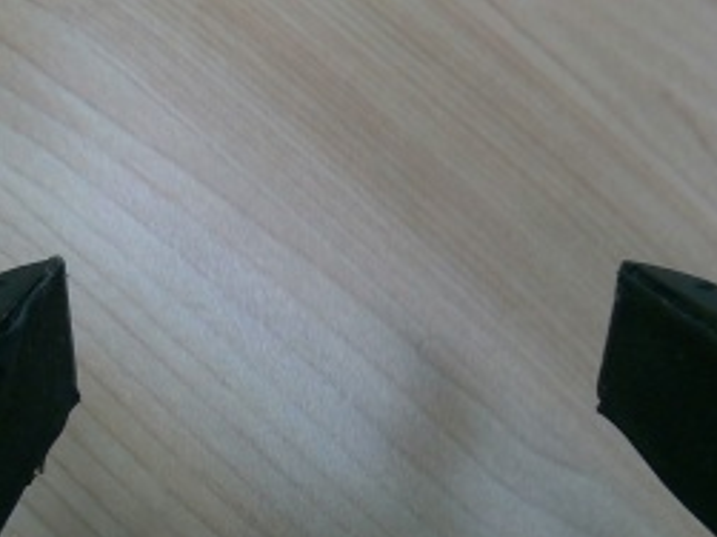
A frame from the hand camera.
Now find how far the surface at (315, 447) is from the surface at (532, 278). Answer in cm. 6.3 cm
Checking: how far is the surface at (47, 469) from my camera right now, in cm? 11.5 cm
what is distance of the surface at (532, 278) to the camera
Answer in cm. 14.9 cm
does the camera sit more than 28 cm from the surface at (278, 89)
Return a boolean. false
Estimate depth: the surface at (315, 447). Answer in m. 0.128 m
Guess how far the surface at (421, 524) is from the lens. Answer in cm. 12.9 cm
